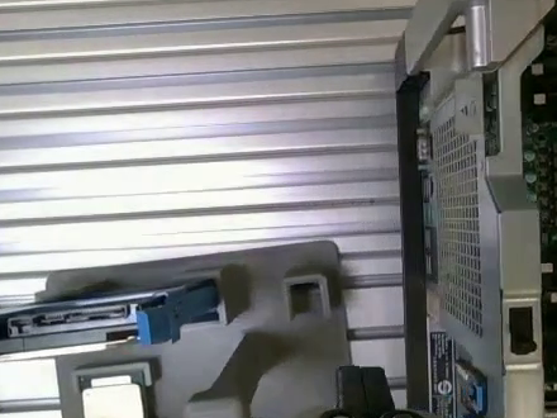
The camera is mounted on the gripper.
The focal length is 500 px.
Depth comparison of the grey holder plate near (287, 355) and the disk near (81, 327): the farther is the grey holder plate.
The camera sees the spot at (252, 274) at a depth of 36.9 cm.
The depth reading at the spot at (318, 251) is 36.6 cm.
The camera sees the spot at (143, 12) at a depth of 38.4 cm.
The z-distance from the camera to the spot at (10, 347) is 22.6 cm.
